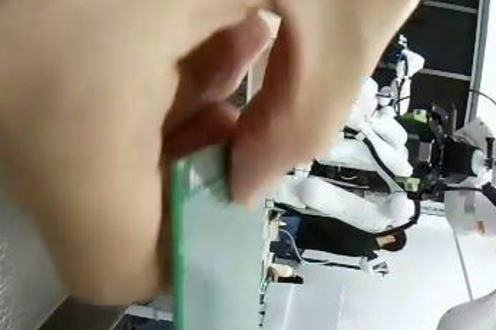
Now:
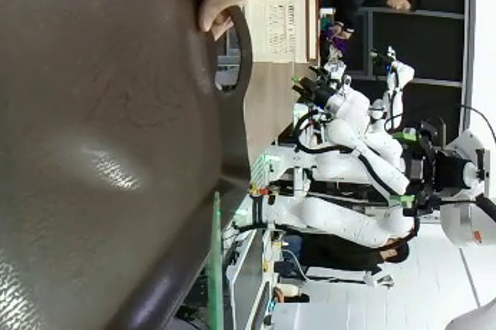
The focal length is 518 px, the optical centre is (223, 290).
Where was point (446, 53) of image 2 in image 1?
[457, 46]
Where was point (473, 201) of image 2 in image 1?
[479, 189]
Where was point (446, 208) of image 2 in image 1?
[451, 195]
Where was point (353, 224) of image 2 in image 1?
[353, 208]
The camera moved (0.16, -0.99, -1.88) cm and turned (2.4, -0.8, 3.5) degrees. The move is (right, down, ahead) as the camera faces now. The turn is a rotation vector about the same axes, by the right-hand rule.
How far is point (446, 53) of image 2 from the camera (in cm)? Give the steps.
Same point in image 1: (457, 46)
Lens distortion: too large to triangulate
Depth by eye ≈ 393.7 cm
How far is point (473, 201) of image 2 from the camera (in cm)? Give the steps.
Same point in image 1: (479, 189)
Lens distortion: too large to triangulate
Depth by eye ≈ 78.3 cm
